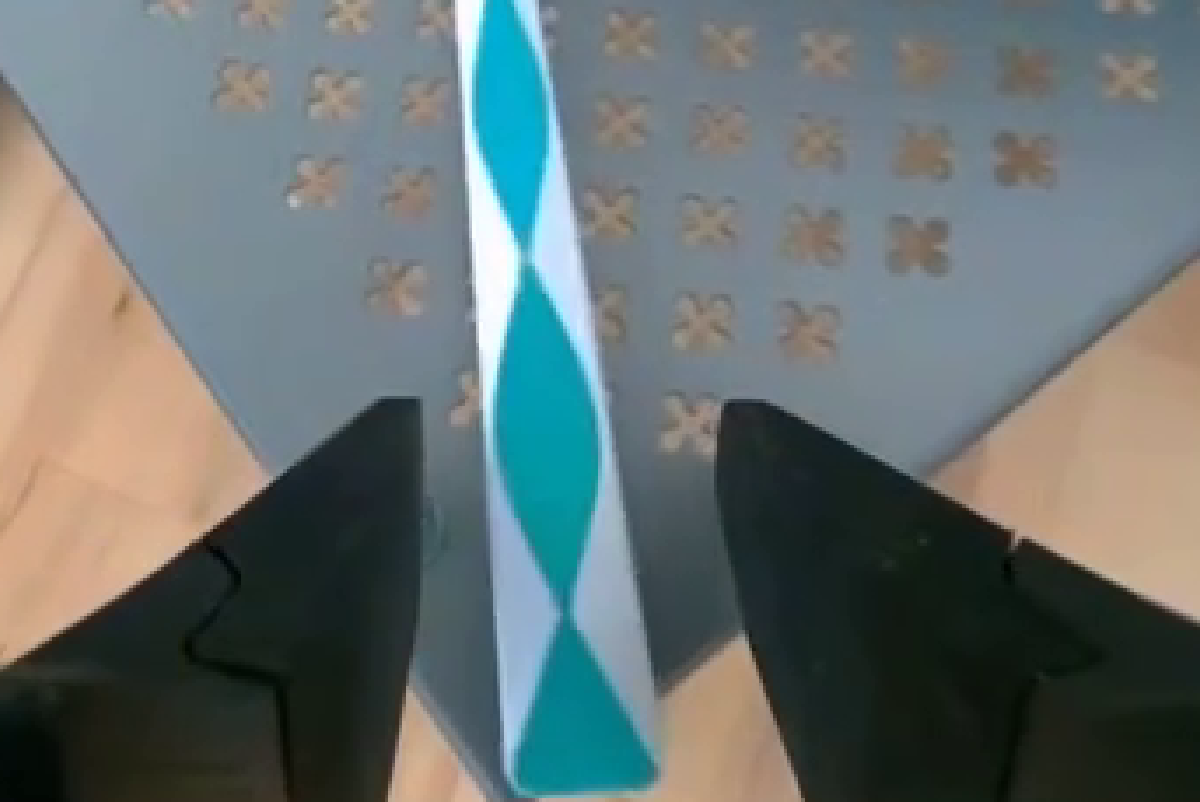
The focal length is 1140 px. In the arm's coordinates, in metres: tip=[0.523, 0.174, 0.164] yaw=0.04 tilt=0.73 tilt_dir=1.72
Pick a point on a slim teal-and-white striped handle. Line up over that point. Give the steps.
Slim teal-and-white striped handle: pixel (533, 327)
Going straight down, the gripper lands at: (579, 460)
Gap right in the picture ≈ -0.004 m
Gap up in the picture ≈ 0.013 m
Picture right, in the arm's axes = (cos(yaw), sin(yaw)) = (cos(0.04), sin(0.04)) = (0.999, 0.040)
Picture up, in the arm's axes = (-sin(yaw), cos(yaw)) = (-0.040, 0.999)
Move = gap right * picture right + gap up * picture up = -0.004 * (0.999, 0.040) + 0.013 * (-0.040, 0.999) = (-0.005, 0.013) m
Goal = tip + move = (0.523, 0.174) + (-0.005, 0.013) = (0.518, 0.187) m
Length of the move = sqrt((-0.005)^2 + 0.013^2) = 0.014 m
Lined up to begin with (within 0.02 m)? 0.014 < 0.02, so yes
